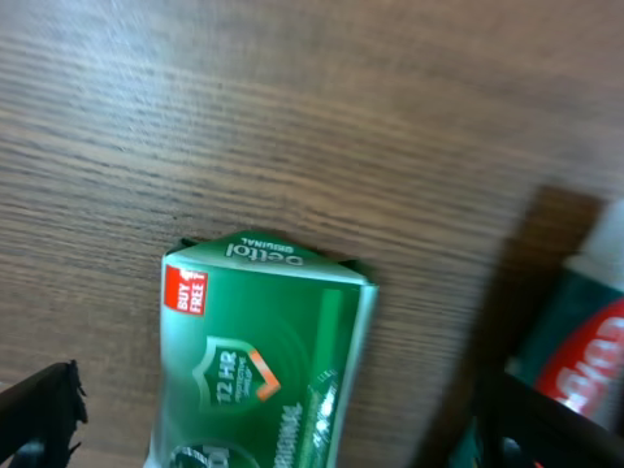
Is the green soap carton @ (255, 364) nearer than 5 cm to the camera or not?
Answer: no
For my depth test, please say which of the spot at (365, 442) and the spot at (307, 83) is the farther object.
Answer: the spot at (365, 442)
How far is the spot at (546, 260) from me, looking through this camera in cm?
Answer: approx. 13.8 cm
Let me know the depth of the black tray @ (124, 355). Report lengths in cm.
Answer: I don't see any black tray in this image.
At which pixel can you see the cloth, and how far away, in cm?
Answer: I don't see the cloth anywhere in the frame.
